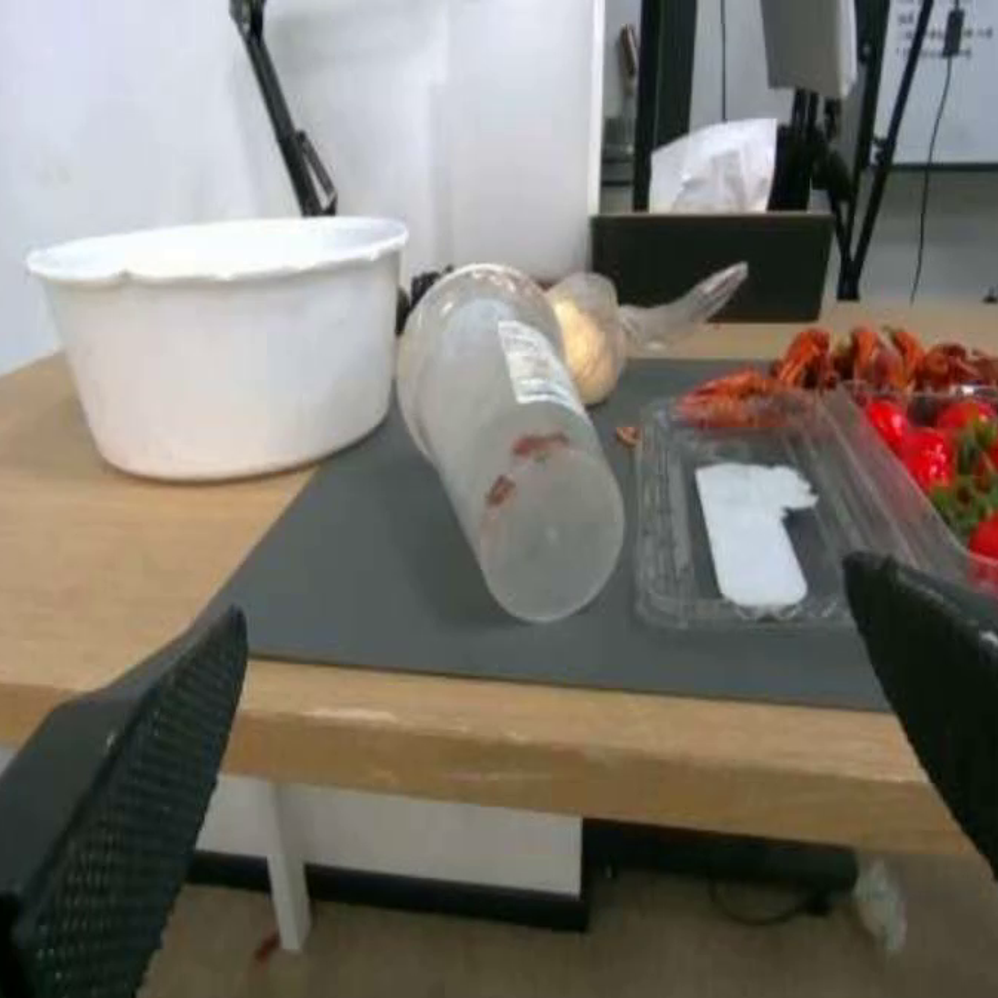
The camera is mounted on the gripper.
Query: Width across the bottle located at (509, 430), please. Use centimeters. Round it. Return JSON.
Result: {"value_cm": 7}
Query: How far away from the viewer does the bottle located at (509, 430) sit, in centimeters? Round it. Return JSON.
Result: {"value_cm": 27}
